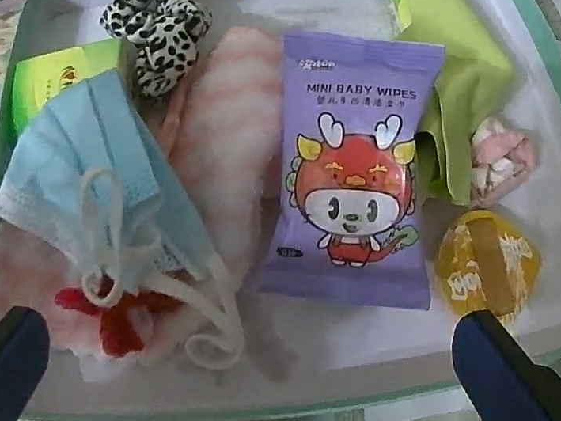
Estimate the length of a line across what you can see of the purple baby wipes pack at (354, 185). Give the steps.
True span ≈ 10.0 cm
Opposite edges: (342, 303), (370, 40)
Span in the image = √((370 − 342)² + (303 − 40)²) = 264 px
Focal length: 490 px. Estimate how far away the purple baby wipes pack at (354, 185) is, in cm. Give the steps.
Depth = focal length × true span ÷ span in the image = 490 × 10.0 ÷ 264 = 18.6 cm
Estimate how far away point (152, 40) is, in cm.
21.3
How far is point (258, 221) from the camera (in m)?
0.186
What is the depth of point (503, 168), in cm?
20.7
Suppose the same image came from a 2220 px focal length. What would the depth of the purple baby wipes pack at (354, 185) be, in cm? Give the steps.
Depth = focal length × true span ÷ span in the image = 2220 × 10.0 ÷ 264 = 84.1 cm
